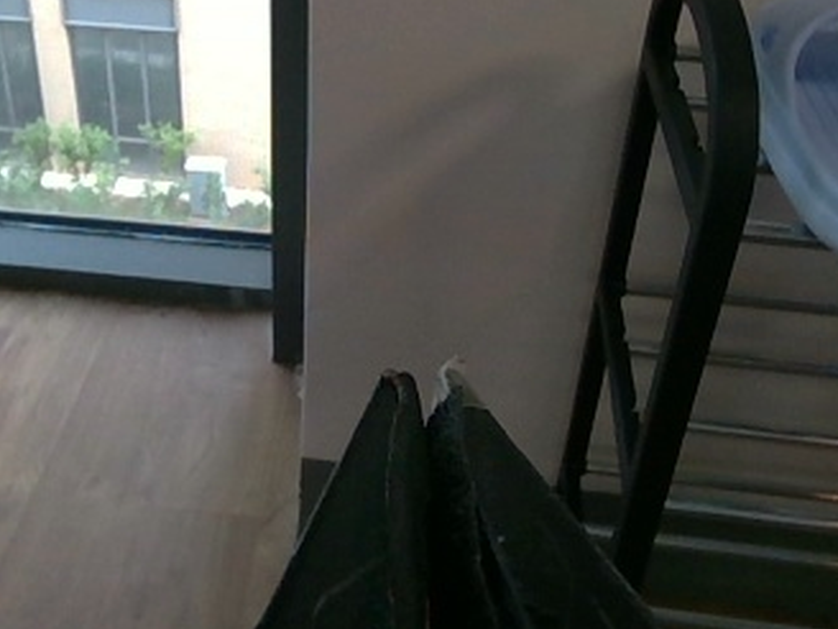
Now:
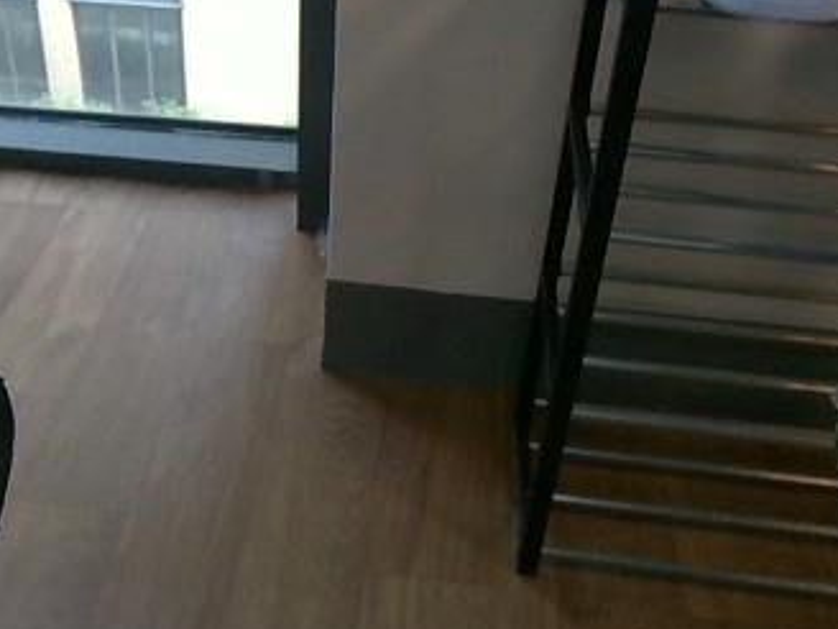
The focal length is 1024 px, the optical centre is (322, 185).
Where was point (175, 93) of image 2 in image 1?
[171, 116]
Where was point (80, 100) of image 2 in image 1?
[76, 124]
